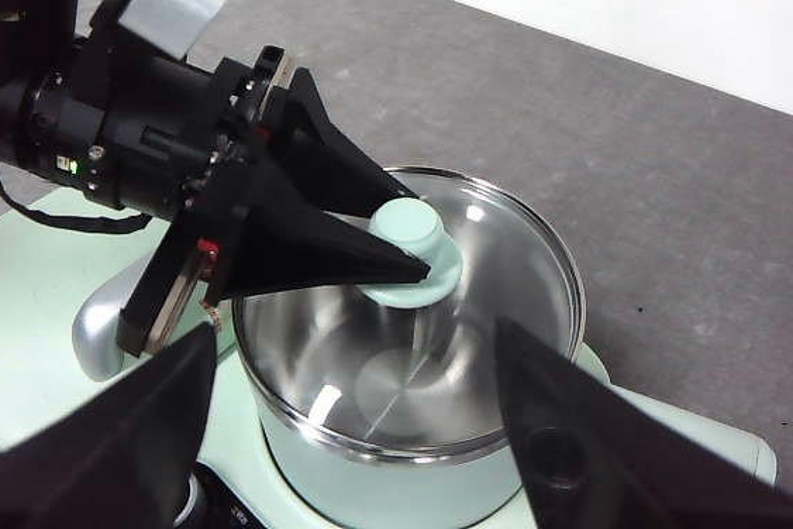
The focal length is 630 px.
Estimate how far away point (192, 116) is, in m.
0.23
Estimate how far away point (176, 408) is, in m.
0.10
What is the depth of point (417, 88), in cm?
65.9
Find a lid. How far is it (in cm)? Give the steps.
Pixel: (378, 381)
Edges: (303, 431), (546, 223)
Size in the image = sqrt((546 - 303)**2 + (431 - 223)**2) = 320 px
Real size ~ 14.7 cm
Depth = focal length * real size / size in the image = 630 * 14.7 / 320 = 28.9 cm
